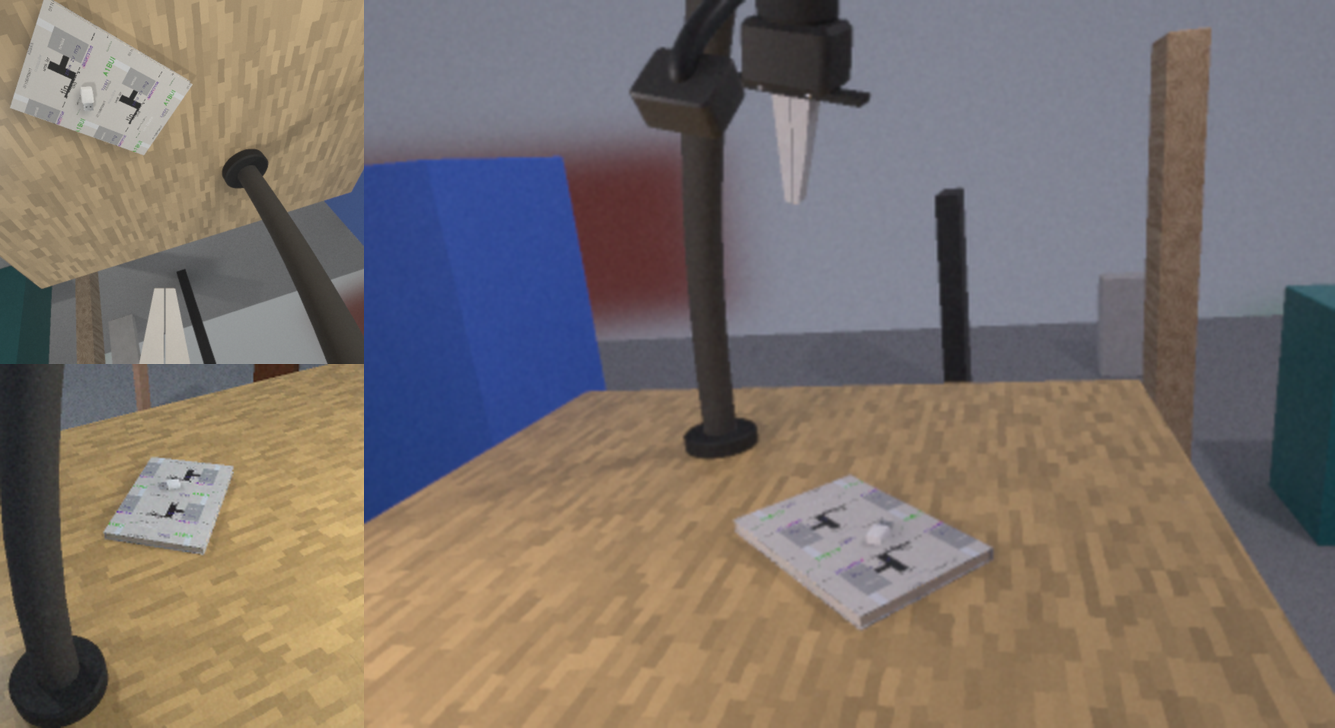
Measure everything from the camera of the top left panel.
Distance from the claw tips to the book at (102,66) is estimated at 28.7cm.
